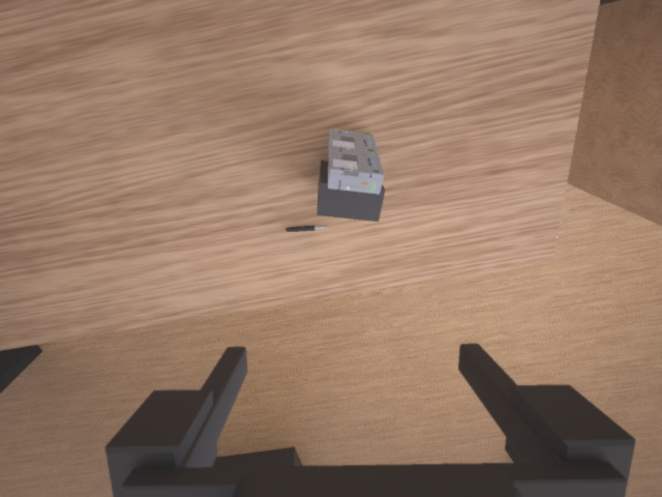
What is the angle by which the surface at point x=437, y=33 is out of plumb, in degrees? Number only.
90
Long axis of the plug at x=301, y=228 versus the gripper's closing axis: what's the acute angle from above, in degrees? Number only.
3
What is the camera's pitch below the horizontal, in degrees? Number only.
61
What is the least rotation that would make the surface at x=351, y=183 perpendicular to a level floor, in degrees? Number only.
79
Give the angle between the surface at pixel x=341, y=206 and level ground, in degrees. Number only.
0
